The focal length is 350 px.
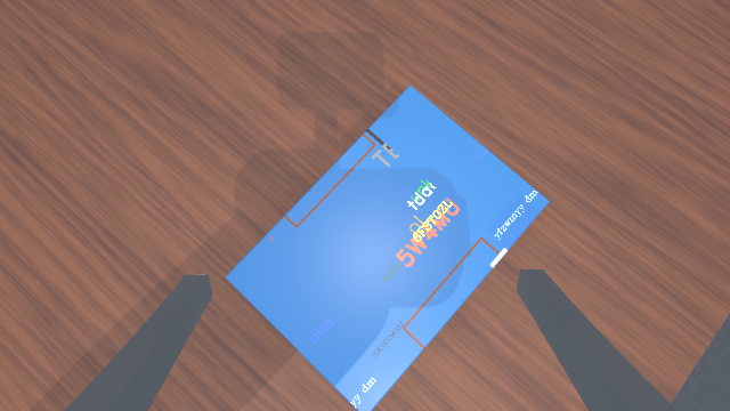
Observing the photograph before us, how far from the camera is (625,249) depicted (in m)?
0.230

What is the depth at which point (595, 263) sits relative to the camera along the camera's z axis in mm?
229

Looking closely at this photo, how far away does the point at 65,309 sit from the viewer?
227mm

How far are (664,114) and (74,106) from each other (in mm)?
418

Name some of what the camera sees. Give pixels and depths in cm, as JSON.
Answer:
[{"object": "box", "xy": [387, 247], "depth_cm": 17.7}]

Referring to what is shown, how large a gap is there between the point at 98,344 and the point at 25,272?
0.232 ft

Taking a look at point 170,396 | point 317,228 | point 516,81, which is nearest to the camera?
point 317,228

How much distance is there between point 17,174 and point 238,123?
6.15 inches

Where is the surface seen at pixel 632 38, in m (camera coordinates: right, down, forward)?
(0.195, -0.122, 0.255)

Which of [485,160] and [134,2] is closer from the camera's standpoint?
[485,160]

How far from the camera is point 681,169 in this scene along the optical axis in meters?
0.239

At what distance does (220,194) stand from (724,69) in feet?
1.208

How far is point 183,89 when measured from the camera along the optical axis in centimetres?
25.2

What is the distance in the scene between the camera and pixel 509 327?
0.731 feet

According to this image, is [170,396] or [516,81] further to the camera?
[516,81]

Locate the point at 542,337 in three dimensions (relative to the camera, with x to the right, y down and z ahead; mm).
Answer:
(113, 84, 222)

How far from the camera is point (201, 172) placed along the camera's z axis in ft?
0.792

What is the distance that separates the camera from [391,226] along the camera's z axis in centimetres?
17.9
